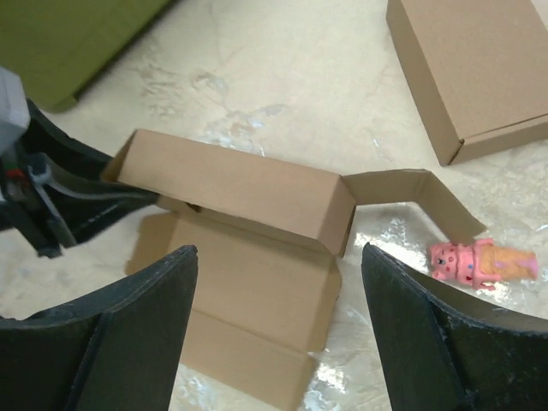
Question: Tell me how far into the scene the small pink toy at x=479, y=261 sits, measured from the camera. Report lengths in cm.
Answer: approximately 25.2 centimeters

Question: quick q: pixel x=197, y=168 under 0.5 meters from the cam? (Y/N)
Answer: Y

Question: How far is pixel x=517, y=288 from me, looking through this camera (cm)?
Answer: approximately 27.3 centimeters

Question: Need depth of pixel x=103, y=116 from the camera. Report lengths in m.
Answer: approximately 0.421 meters

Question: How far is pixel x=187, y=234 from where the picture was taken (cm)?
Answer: approximately 35.4 centimeters

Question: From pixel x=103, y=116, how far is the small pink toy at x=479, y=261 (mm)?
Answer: approximately 440 millimeters

